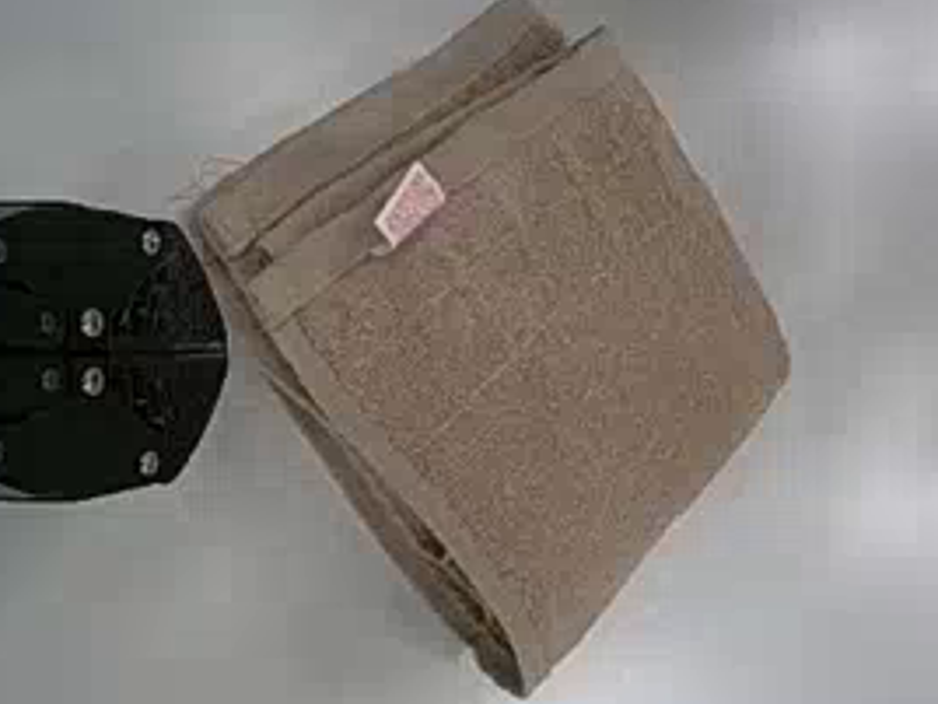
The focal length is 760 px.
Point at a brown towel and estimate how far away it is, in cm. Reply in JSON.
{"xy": [526, 362], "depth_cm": 26.7}
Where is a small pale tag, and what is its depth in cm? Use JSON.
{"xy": [421, 197], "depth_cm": 24.4}
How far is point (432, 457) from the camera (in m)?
0.245
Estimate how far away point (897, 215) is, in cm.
51.4
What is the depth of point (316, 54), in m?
0.265
